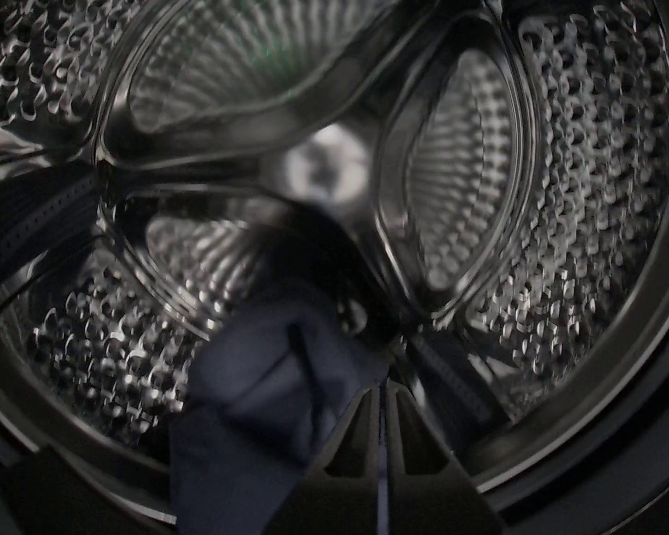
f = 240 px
Query: What's the difference between how far pixel (x=296, y=249) is and how far pixel (x=272, y=126) is from the camera (centimeters)? Tell me briefly.
Result: Close to 7.3 centimeters.
Query: Pixel (x=555, y=149) and pixel (x=505, y=317): distance (centimeters)? Tell me briefly.
Result: About 21.0 centimeters.
Query: the camera and pixel (x=374, y=235) more than 10 centimeters apart?
Result: Yes
Query: What's the distance to pixel (x=505, y=317) from the camera position (centimeters)? Tell me briefly.
Result: It's about 24.7 centimeters away.
Query: If I'm looking through this camera, how far away is pixel (x=283, y=43) (centimeters)? Tell me briefly.
Result: About 15.8 centimeters from the camera.
Query: How far is pixel (x=339, y=282) from where the picture was taken (centimeters)? Tell me briefly.
Result: About 27.4 centimeters from the camera.
Query: depth of pixel (x=555, y=149)
(Unit: centimeters) Tell me briefly.
Result: I'd estimate 17.8 centimeters.
Query: What's the 3D distance pixel (x=339, y=282) to pixel (x=272, y=126) (centimeters)? Tell me briefly.
Result: The distance is about 17.2 centimeters.
